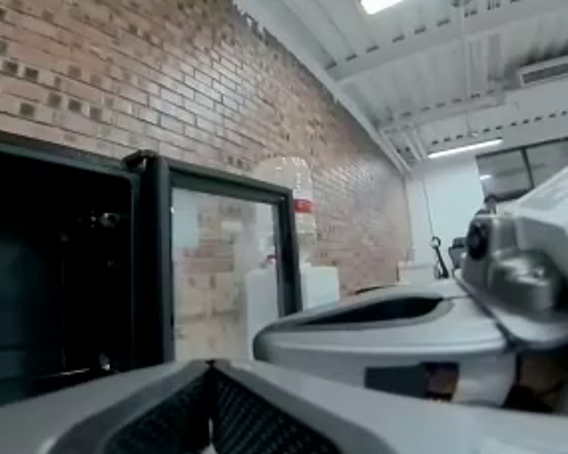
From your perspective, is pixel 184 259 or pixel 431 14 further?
pixel 431 14

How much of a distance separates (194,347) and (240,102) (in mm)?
1284

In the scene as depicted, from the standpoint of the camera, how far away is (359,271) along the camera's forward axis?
2.65 meters

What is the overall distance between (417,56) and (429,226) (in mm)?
2596

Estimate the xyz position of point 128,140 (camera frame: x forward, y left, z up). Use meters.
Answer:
(0.875, 0.501, 0.292)

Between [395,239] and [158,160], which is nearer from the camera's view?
[158,160]

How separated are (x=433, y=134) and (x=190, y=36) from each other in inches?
165.60

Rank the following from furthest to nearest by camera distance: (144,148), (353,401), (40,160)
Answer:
(144,148), (40,160), (353,401)

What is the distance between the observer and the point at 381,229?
3.47 metres

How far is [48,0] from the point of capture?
24.82 inches

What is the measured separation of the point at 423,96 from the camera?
362.4 centimetres

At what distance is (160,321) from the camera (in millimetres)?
425

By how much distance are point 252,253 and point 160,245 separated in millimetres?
246

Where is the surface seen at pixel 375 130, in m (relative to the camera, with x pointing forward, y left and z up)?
(3.918, -1.226, 1.240)

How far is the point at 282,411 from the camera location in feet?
0.25

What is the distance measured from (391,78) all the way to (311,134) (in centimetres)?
173.0

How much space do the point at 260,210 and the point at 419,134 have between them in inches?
174.63

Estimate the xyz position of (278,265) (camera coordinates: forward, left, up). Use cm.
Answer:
(71.8, 1.2, -9.2)

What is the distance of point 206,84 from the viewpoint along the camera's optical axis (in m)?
1.25

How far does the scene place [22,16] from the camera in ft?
1.84

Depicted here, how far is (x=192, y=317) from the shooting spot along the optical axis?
1.640ft

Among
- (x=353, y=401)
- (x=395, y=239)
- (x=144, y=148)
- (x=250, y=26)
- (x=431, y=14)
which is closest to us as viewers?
(x=353, y=401)

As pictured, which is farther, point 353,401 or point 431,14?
point 431,14
